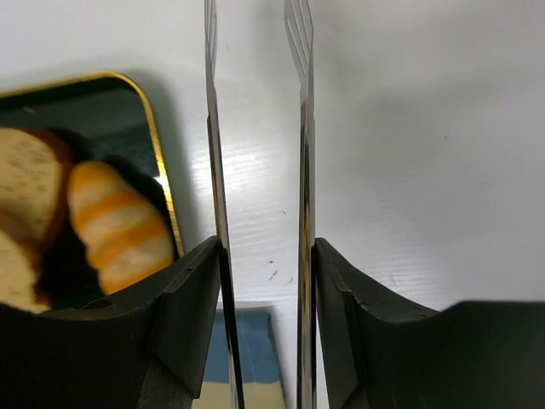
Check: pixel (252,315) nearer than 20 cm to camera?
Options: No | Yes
No
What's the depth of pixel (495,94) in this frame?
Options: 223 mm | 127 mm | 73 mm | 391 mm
223 mm
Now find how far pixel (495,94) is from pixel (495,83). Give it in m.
0.007 m
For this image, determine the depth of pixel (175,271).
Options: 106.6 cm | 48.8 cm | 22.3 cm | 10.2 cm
10.2 cm
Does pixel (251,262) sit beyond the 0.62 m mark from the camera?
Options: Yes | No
No
